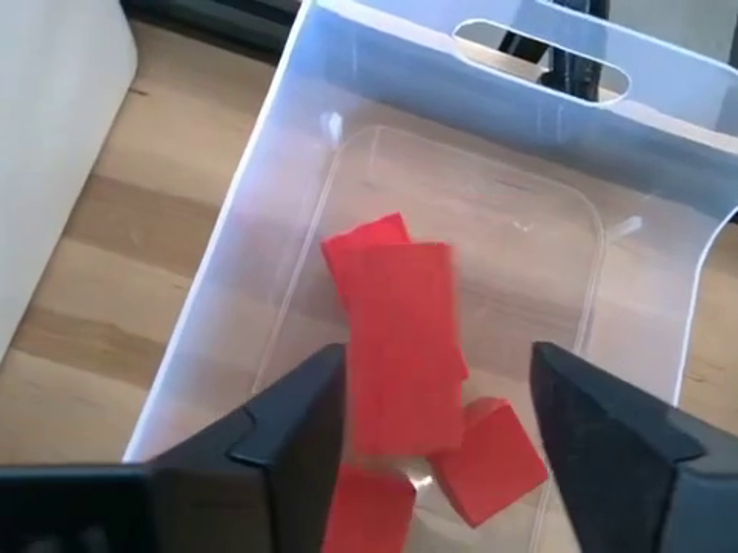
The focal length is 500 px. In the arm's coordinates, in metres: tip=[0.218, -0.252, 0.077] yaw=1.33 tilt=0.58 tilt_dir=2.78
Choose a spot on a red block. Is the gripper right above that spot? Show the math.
Red block: at (403, 346)
Where the gripper would land: (406, 375)
Offset right in the image ≈ -0.007 m
Offset up in the image ≈ 0.006 m
Image right, in the arm's axes = (cos(yaw), sin(yaw)) = (cos(1.33), sin(1.33)) = (0.238, 0.971)
Image up, in the arm's axes = (-sin(yaw), cos(yaw)) = (-0.971, 0.238)
Move = offset right * image right + offset up * image up = -0.007 * (0.238, 0.971) + 0.006 * (-0.971, 0.238) = (-0.007, -0.005) m
New position = tip + move = (0.218, -0.252) + (-0.007, -0.005) = (0.211, -0.257) m
Length of the move = sqrt((-0.007)^2 + (-0.005)^2) = 0.009 m
Lined up (within 0.02 m)? 0.009 < 0.02, so yes
